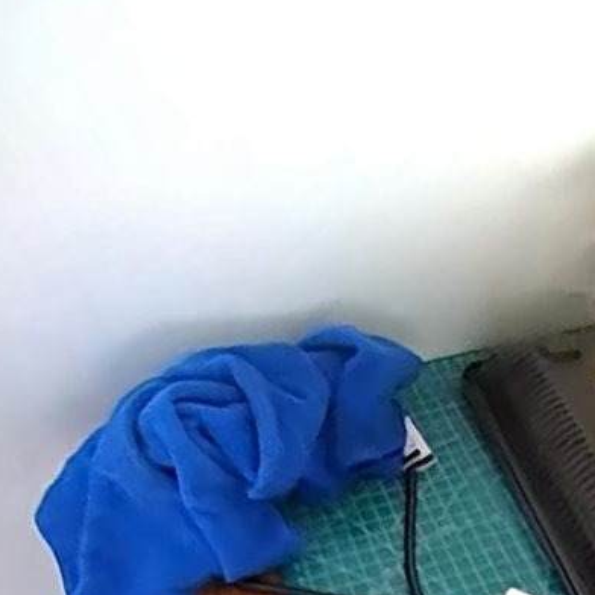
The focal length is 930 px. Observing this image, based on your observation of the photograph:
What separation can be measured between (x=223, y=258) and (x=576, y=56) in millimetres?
226

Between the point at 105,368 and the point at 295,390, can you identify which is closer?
the point at 295,390

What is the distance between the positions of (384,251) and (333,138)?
0.12 metres

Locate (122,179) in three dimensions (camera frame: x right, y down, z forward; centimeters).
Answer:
(-7.5, -5.0, 40.7)

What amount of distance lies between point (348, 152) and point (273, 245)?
73 millimetres

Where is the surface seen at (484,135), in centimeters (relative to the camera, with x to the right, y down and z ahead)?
(10.4, -9.0, 52.4)

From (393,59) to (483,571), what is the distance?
0.915ft

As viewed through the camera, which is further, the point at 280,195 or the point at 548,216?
the point at 548,216

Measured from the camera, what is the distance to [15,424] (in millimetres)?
612

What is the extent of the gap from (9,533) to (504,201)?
17.13 inches

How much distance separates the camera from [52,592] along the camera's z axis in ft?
2.44

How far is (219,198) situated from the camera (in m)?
0.46

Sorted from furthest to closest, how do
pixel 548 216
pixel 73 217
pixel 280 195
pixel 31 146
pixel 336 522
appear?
pixel 548 216, pixel 336 522, pixel 280 195, pixel 73 217, pixel 31 146

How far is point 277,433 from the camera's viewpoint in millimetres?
508

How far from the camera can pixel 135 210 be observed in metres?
0.44

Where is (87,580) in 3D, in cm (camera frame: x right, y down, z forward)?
(-11.4, 15.3, 49.9)

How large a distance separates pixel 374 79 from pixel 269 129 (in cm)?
5.8

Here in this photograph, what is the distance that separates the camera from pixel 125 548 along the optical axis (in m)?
0.49

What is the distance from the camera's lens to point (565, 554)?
49.4 centimetres

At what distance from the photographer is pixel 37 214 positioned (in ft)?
1.36

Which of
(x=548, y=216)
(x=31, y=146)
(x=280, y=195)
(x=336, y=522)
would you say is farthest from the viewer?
(x=548, y=216)

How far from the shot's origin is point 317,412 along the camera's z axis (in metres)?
0.52

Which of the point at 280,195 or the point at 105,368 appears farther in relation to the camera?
the point at 105,368
